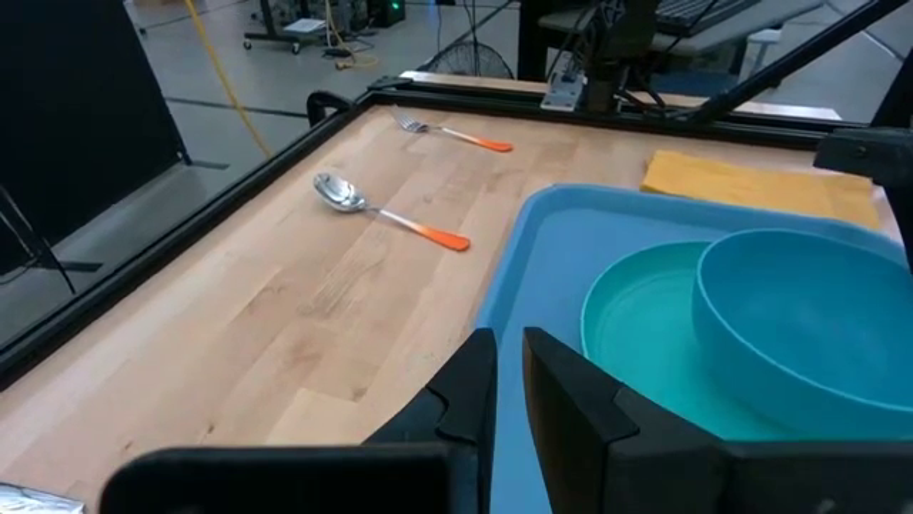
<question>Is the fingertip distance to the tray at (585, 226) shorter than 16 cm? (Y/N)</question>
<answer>N</answer>
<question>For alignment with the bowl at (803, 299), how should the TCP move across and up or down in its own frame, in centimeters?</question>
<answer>23.4 cm right / 8.1 cm down</answer>
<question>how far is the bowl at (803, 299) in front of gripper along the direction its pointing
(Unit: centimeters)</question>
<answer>approximately 20.1 cm</answer>
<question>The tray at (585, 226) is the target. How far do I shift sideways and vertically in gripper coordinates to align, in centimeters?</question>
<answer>12.0 cm right / 7.5 cm down</answer>
